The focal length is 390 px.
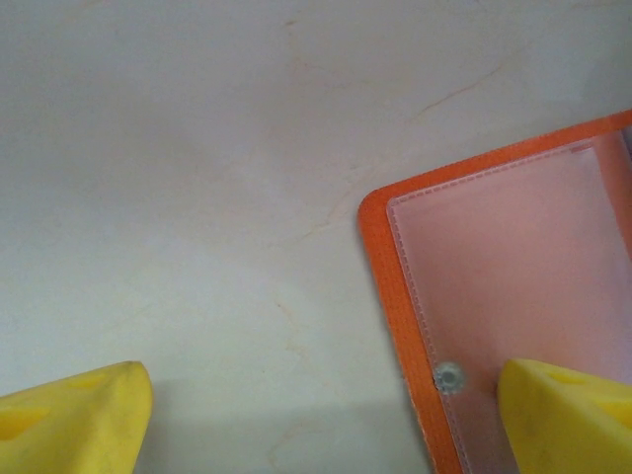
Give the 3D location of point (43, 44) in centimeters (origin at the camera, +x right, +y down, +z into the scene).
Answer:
(-7.9, -5.6, 11.2)

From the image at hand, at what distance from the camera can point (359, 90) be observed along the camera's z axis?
10.7 cm

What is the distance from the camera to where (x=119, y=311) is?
107 mm

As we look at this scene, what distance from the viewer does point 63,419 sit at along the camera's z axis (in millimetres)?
66

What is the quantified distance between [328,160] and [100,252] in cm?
6.8

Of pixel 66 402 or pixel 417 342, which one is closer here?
pixel 66 402

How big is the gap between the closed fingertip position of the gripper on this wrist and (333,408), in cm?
1.4

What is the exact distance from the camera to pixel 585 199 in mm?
102

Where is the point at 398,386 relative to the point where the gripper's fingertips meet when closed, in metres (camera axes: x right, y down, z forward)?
(0.020, 0.005, 0.008)

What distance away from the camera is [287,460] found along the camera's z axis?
102 millimetres

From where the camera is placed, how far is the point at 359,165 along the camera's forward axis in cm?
10.6

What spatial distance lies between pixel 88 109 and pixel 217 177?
43mm

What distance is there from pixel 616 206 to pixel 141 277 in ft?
0.42

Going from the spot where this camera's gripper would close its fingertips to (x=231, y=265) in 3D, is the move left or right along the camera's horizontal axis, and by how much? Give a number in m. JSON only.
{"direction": "left", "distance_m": 0.025}

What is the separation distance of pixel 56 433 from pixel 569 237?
4.76 inches

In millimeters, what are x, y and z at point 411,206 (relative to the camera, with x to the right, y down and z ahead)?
(25, -8, 104)

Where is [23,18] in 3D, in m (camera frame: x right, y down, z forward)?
(-0.086, -0.064, 0.113)

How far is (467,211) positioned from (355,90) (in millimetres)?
45

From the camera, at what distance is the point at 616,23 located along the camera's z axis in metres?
0.10

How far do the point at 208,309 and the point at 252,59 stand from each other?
0.232ft

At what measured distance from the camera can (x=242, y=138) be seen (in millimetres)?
108

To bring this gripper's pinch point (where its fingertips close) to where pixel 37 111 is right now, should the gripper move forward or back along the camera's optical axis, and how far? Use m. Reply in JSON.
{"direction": "forward", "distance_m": 0.018}

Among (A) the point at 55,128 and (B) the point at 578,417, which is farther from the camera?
(A) the point at 55,128

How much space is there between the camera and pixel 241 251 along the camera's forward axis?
10.6cm

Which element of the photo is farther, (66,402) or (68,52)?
(68,52)
